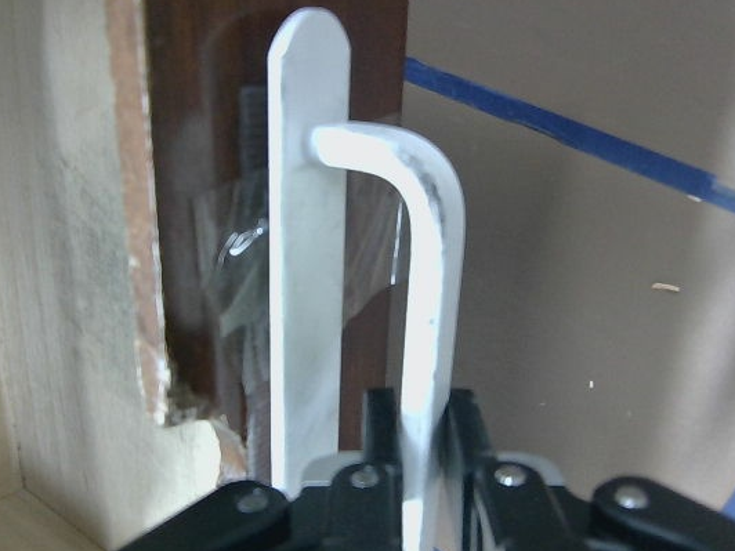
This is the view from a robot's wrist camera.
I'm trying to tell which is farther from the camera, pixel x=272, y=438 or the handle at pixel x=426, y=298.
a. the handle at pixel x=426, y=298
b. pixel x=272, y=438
b
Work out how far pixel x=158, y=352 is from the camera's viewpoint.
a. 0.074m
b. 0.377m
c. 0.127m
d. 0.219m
c
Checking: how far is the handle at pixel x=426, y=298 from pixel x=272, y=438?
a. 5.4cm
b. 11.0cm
a
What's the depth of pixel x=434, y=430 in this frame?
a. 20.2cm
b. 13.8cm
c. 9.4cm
b
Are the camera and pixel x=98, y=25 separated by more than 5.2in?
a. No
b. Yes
b
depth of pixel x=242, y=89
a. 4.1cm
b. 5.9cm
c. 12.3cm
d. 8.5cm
c
